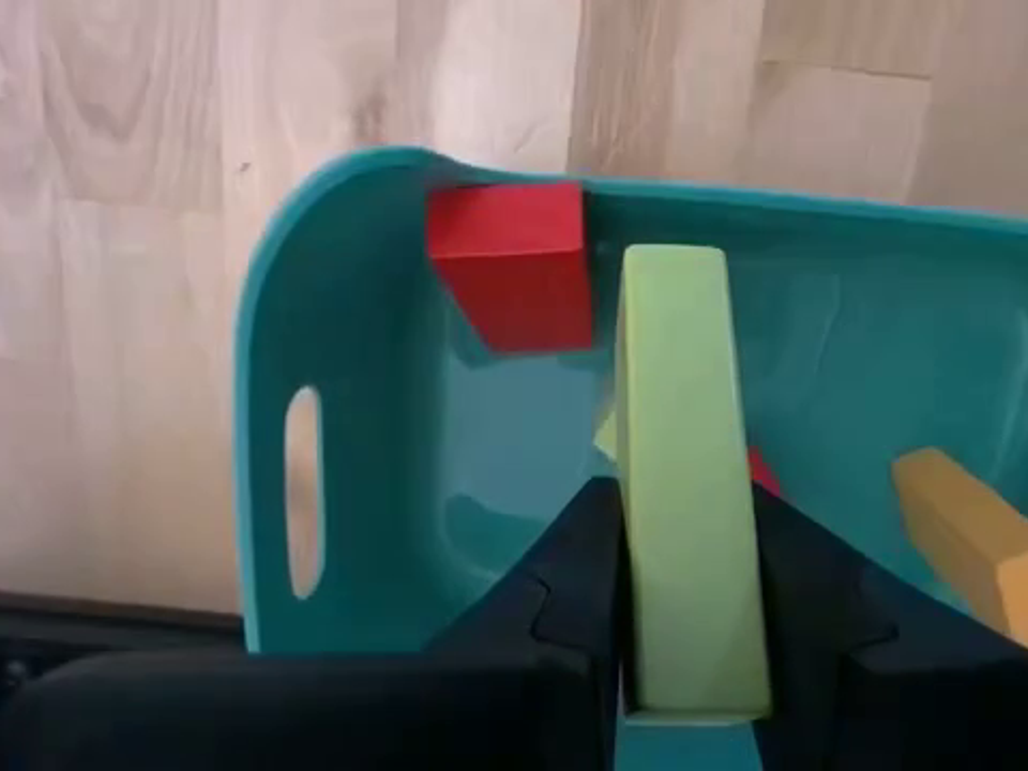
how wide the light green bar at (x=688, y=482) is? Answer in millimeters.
16 mm
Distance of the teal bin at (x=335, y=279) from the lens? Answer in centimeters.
13.9 cm
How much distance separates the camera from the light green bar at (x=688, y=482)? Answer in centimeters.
8.5 cm
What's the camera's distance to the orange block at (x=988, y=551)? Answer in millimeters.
153 mm
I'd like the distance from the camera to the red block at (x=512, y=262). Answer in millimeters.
136 mm
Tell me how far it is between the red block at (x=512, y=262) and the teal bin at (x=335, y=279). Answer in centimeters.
3.7 cm
